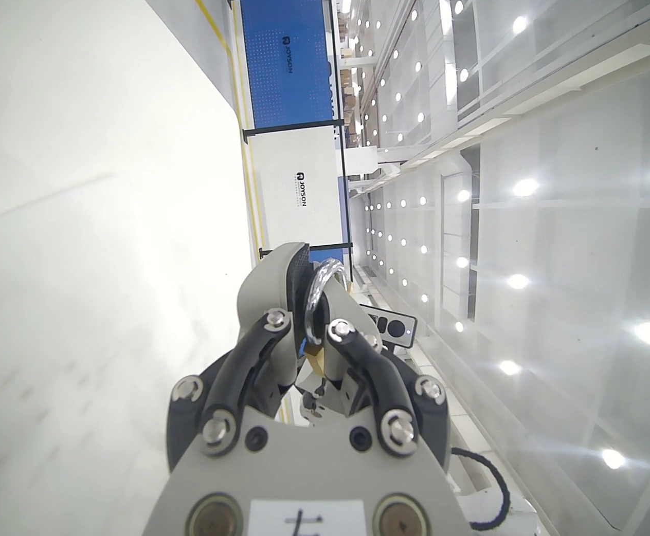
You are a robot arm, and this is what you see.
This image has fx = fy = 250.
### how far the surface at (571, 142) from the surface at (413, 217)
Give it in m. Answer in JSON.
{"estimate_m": 3.72}

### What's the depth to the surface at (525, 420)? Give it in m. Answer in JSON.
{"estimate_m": 4.03}

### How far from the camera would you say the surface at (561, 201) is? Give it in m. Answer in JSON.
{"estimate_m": 3.24}

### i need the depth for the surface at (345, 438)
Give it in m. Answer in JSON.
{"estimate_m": 0.06}

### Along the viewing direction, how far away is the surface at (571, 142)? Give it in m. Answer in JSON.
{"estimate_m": 3.00}

